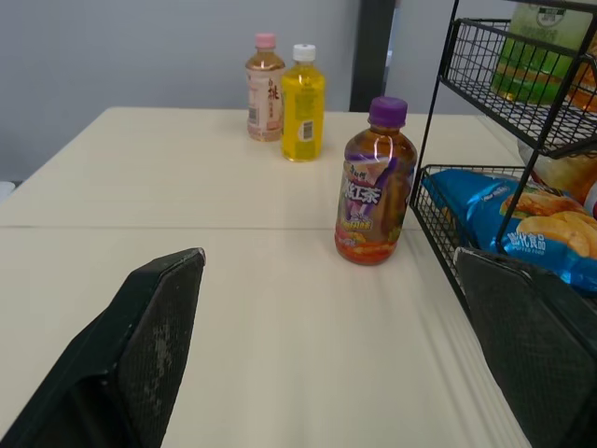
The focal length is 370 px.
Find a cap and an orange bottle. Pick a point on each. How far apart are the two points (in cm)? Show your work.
Cap: pixel (386, 111), depth ≈ 29.2 cm
Orange bottle: pixel (380, 156), depth ≈ 30.3 cm
Difference across the image ≈ 3.4 cm
Depth difference = 30.3 - 29.2 = 1.1 cm
Total distance = √(difference across the image² + depth difference²) = √(3.4² + 1.1²) = 3.6 cm
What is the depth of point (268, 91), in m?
0.55
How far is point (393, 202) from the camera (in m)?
0.33
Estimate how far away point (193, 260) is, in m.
0.09
